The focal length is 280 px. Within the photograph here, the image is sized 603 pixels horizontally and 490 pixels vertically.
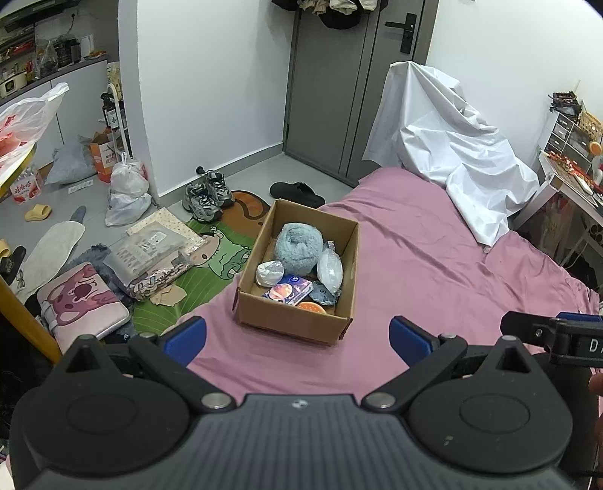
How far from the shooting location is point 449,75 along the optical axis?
0.89 meters

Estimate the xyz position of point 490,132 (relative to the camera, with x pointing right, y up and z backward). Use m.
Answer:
(0.738, 0.459, -0.821)

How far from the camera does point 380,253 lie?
542mm

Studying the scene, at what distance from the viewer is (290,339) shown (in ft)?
1.32

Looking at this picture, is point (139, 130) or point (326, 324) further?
point (139, 130)

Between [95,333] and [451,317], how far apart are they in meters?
0.95

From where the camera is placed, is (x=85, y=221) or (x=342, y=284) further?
(x=85, y=221)

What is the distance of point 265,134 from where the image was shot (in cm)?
155.9

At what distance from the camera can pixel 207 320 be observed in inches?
15.85

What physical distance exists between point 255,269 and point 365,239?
0.25 meters

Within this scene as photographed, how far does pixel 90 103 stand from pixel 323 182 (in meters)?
1.81

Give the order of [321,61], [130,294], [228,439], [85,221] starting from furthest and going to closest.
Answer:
[321,61] > [85,221] > [130,294] > [228,439]

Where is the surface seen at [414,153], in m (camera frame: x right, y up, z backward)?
(0.351, 0.296, -0.763)

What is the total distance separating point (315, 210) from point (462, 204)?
0.48 metres

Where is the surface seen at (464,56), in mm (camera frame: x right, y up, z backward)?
(682, 805, -791)

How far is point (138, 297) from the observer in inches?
33.28

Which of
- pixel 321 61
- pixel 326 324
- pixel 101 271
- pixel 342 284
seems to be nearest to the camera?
pixel 326 324

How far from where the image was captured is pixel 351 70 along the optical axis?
117.3cm

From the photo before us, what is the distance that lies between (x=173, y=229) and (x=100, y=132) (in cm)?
92.6

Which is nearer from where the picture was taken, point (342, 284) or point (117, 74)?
point (342, 284)

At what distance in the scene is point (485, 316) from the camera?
0.44 m

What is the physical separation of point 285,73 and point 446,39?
3.004ft

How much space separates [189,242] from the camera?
1.08m
